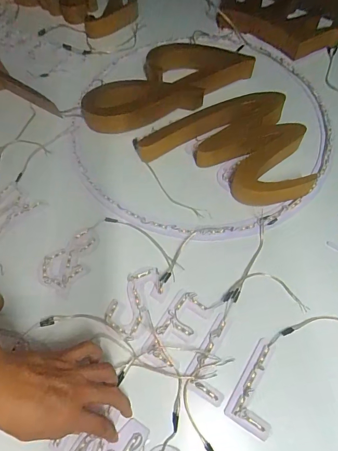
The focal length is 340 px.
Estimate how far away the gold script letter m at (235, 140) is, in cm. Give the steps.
Edge pixels: (133, 141), (301, 141)
Physical size ≈ 29.0 cm
Size in pixels = 301 - 133 = 168 px
Depth = focal length * physical size / size in pixels = 340 * 29.0 / 168 = 58.7 cm
